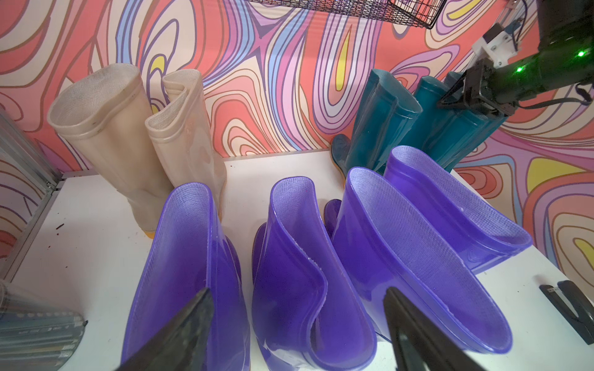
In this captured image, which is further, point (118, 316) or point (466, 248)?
point (118, 316)

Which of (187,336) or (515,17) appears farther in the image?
(515,17)

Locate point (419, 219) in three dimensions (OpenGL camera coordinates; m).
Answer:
(0.113, -0.032, -0.193)

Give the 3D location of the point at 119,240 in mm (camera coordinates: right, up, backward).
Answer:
(-356, -108, -413)

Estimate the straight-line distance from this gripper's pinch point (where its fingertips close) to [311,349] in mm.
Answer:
55

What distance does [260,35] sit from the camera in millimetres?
461

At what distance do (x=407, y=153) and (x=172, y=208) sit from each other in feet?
0.897

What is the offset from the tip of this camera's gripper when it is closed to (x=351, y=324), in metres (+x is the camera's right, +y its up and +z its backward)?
(0.036, -0.041, -0.047)

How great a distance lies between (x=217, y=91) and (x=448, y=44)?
2.199ft

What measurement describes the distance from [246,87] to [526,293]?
0.781 m

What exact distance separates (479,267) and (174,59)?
0.602m

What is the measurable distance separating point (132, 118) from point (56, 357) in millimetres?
318

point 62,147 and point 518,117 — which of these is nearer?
point 62,147

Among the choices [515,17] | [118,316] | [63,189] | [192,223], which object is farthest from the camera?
[515,17]

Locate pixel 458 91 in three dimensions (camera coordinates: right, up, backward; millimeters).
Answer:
(324, 174, -420)

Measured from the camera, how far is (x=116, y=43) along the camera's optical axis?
0.395m

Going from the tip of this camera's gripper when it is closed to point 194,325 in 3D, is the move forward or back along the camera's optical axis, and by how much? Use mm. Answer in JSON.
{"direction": "back", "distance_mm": 17}

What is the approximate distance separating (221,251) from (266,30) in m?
0.467

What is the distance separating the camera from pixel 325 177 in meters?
0.610

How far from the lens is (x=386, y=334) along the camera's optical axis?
233mm

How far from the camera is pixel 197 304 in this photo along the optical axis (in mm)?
82

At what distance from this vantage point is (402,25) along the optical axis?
53.9 cm

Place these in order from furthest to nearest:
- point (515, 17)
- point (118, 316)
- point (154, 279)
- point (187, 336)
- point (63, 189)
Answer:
point (515, 17) > point (63, 189) > point (118, 316) > point (154, 279) > point (187, 336)

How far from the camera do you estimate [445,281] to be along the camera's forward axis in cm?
17.4

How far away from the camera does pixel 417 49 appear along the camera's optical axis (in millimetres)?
594

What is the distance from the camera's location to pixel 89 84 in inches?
10.61

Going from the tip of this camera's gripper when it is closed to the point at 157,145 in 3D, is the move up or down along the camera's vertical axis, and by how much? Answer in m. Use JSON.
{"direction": "up", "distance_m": 0.092}
